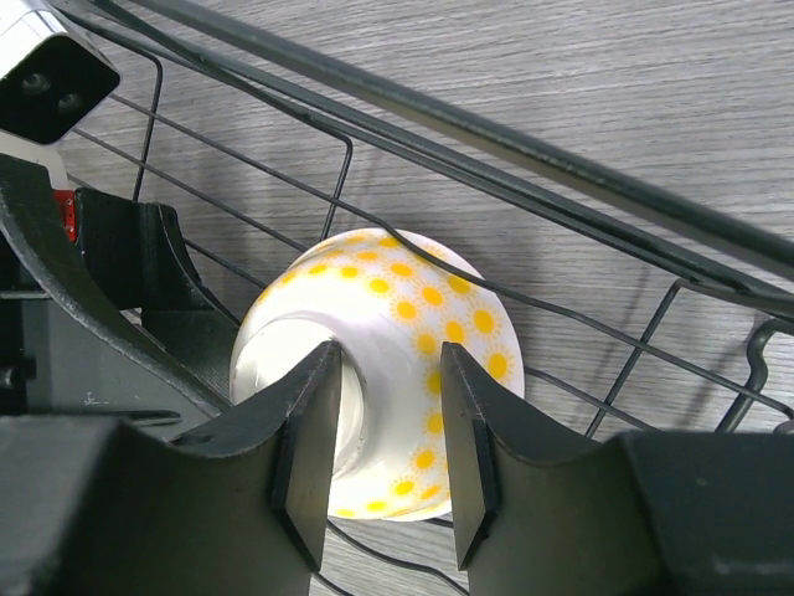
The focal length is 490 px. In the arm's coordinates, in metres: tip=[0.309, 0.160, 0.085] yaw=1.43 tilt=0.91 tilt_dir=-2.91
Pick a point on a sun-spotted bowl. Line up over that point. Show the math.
Sun-spotted bowl: at (360, 291)
Spot straight below the gripper: (389, 355)
Error right in the picture ≈ -0.013 m
Error up in the picture ≈ 0.019 m
Picture right, in the arm's axes = (cos(yaw), sin(yaw)) = (cos(1.43), sin(1.43)) = (0.140, 0.990)
Picture up, in the arm's axes = (-sin(yaw), cos(yaw)) = (-0.990, 0.140)
Move = error right · picture right + error up · picture up = -0.013 · (0.140, 0.990) + 0.019 · (-0.990, 0.140) = (-0.021, -0.010) m
Goal = tip + move = (0.309, 0.160) + (-0.021, -0.010) = (0.288, 0.150) m
Distance to move = √((-0.021)² + (-0.010)²) = 0.023 m
Already lined up (within 0.02 m)? 0.023 ≥ 0.02, so no
